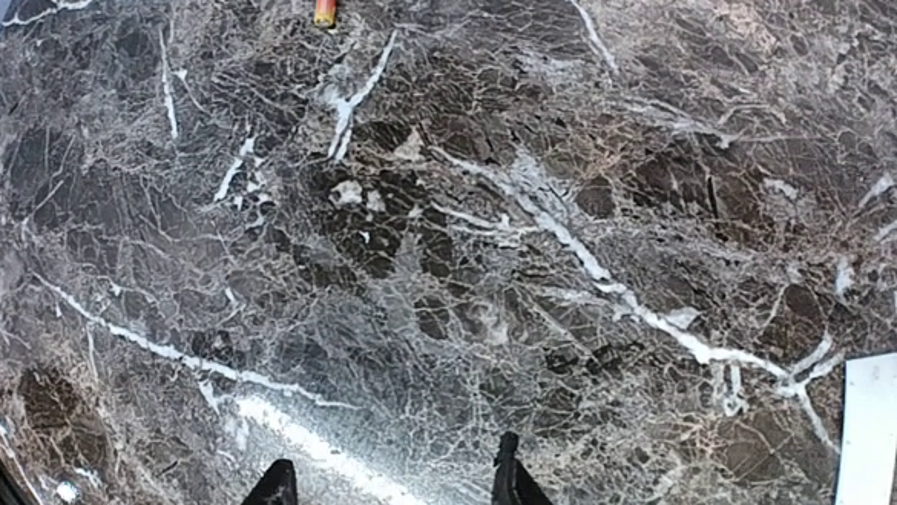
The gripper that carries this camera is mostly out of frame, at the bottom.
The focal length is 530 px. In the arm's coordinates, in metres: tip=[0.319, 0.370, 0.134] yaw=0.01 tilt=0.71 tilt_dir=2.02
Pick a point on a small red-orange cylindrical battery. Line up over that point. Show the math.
Small red-orange cylindrical battery: at (325, 3)
Going straight down, the gripper lands at: (496, 393)
Gap right in the image ≈ -0.077 m
Gap up in the image ≈ 0.189 m
Image right, in the arm's axes = (cos(yaw), sin(yaw)) = (cos(0.01), sin(0.01)) = (1.000, 0.010)
Image up, in the arm's axes = (-sin(yaw), cos(yaw)) = (-0.010, 1.000)
Move = gap right × image right + gap up × image up = -0.077 × (1.000, 0.010) + 0.189 × (-0.010, 1.000) = (-0.079, 0.188) m
New position = tip + move = (0.319, 0.370) + (-0.079, 0.188) = (0.240, 0.558) m
Distance to move = √((-0.079)² + 0.188²) = 0.204 m
Lined up already (within 0.02 m)? 0.204 ≥ 0.02, so no
